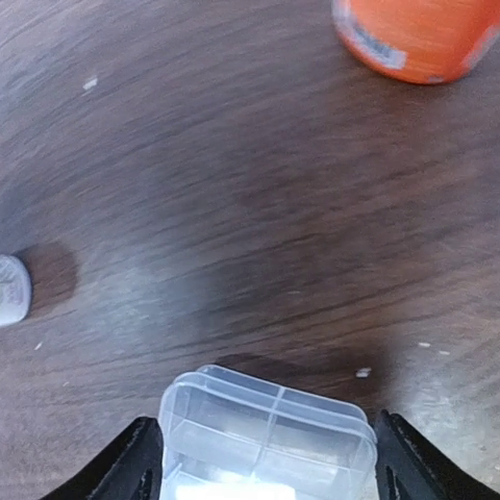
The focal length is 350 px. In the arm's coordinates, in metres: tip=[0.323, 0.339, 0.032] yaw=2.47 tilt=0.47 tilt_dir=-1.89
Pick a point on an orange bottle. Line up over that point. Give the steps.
Orange bottle: pixel (416, 41)
Where the gripper would land: (268, 436)
Error right in the picture ~ 0.045 m
Error up in the picture ~ 0.110 m
Picture right, in the arm's axes = (cos(yaw), sin(yaw)) = (cos(2.47), sin(2.47)) = (-0.783, 0.622)
Picture up, in the arm's axes = (-sin(yaw), cos(yaw)) = (-0.622, -0.783)
Move = error right * picture right + error up * picture up = 0.045 * (-0.783, 0.622) + 0.110 * (-0.622, -0.783) = (-0.104, -0.058) m
Target = tip + move = (0.323, 0.339) + (-0.104, -0.058) = (0.219, 0.281) m
Distance to move = sqrt((-0.104)**2 + (-0.058)**2) = 0.119 m
Lined up before moving (within 0.02 m)? 0.119 >= 0.02, so no
